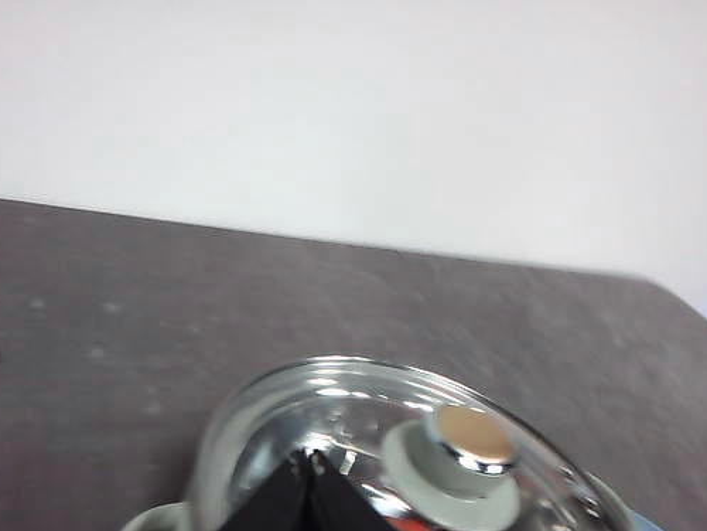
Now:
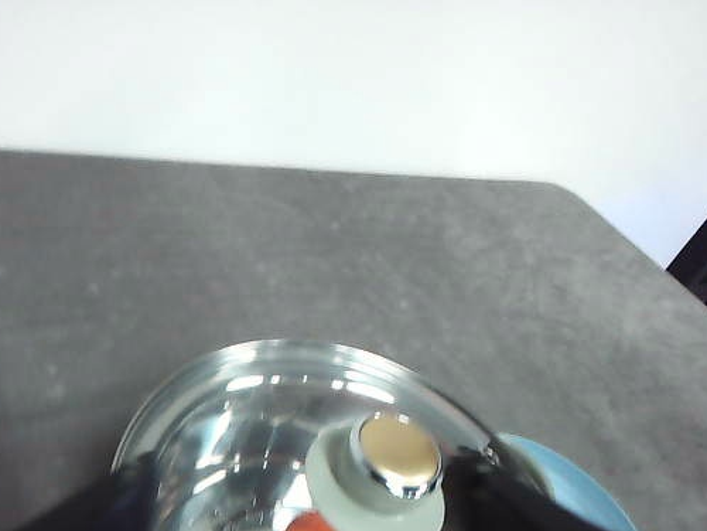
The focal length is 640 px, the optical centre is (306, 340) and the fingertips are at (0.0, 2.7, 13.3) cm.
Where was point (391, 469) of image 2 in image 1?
[465, 449]
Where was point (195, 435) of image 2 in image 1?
[276, 441]
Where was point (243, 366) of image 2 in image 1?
[325, 377]
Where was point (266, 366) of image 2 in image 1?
[347, 379]
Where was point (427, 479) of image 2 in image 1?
[499, 462]
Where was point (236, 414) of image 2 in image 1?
[317, 426]
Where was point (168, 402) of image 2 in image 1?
[255, 400]
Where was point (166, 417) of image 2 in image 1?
[249, 413]
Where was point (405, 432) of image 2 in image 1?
[479, 420]
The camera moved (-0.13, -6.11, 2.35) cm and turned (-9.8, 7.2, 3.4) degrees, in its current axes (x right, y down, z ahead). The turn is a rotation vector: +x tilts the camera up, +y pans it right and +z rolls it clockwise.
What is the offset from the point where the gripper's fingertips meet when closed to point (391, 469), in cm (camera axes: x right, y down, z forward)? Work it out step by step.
In image 1: (465, 449)
Lens distortion: small
Without the rotation = (465, 449) rotated by (9.8, -7.2, -3.4) degrees = (383, 330)
Shift in y = 330 - 469 = -139 px
Pixels from centre = 330 - 340 = -10 px
Depth = (focal length * move down - pixels from centre * move ahead) / shift = (640 * (-6.11) - (-10) * 2.35) / (-139) = (-3910.4 - (-23.5)) / (-139) = -3886.9 / (-139) = 28.0 cm
Right of the camera = (x - centre x) * depth / focal length = (391 - 306) * 28.0 / 640 = 3.7 cm
Down from the camera = (y - centre y) * depth / focal length = (469 - 340) * 28.0 / 640 = 5.6 cm
Offset = (right, down, depth) - fingertips = (3.7, 5.6, 28.0) - (0.0, 2.7, 13.3) = (3.7, 2.9, 14.7) cm
Would closing now pinch that exact spot? no
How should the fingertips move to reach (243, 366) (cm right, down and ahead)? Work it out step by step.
In image 1: (325, 377)
Lens distortion: small
Without the rotation = (325, 377) rotated by (9.8, -7.2, -3.4) degrees = (243, 268)
Shift in y = 268 - 366 = -98 px
Pixels from centre = 268 - 340 = -72 px
Depth = (focal length * move down - pixels from centre * move ahead) / shift = (640 * (-6.11) - (-72) * 2.35) / (-98) = (-3910.4 - (-169.2)) / (-98) = -3741.2 / (-98) = 38.2 cm
Right of the camera = (x - centre x) * depth / focal length = (243 - 306) * 38.2 / 640 = -3.8 cm
Down from the camera = (y - centre y) * depth / focal length = (366 - 340) * 38.2 / 640 = 1.6 cm
Offset = (right, down, depth) - fingertips = (-3.8, 1.6, 38.2) - (0.0, 2.7, 13.3) = (-3.8, -1.1, 24.9) cm
Would closing now pinch that exact spot? no
